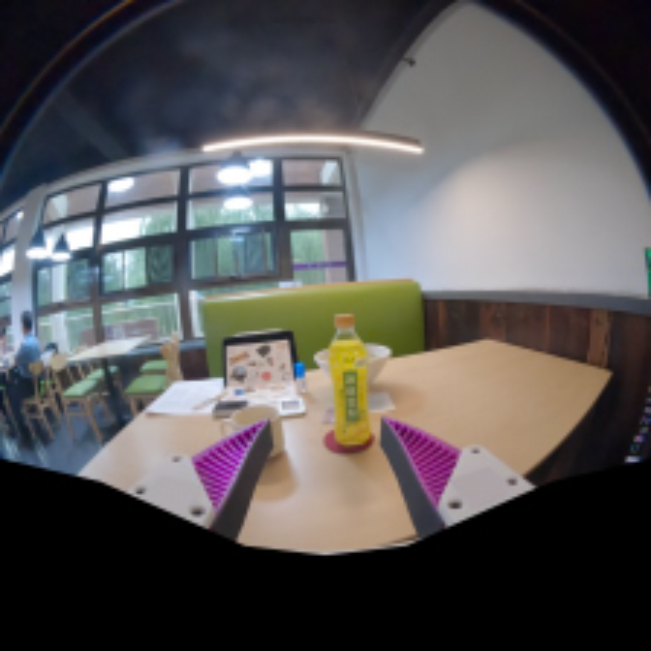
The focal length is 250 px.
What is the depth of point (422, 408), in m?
0.524
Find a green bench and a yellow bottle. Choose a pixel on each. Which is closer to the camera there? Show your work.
Green bench: at (306, 315), depth ≈ 139.7 cm
Yellow bottle: at (347, 376), depth ≈ 40.1 cm
Comparison: 40.1 < 139.7
Closer: yellow bottle
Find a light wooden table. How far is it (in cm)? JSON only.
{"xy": [480, 393], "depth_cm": 53.0}
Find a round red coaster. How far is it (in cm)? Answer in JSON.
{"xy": [347, 449], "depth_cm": 41.2}
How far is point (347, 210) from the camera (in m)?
3.127
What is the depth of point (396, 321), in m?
1.543
